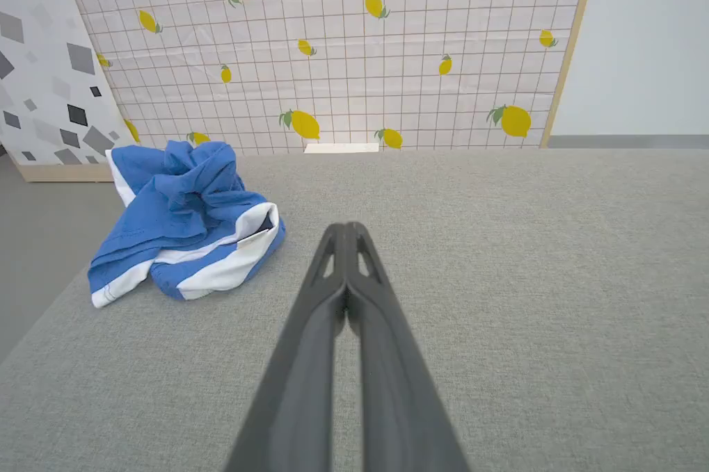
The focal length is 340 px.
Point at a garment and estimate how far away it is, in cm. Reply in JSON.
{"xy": [188, 225], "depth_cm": 31.5}
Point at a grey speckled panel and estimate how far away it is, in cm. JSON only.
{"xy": [13, 61], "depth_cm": 97.7}
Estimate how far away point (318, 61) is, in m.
0.884
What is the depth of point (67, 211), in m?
1.117
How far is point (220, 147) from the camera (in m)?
0.292
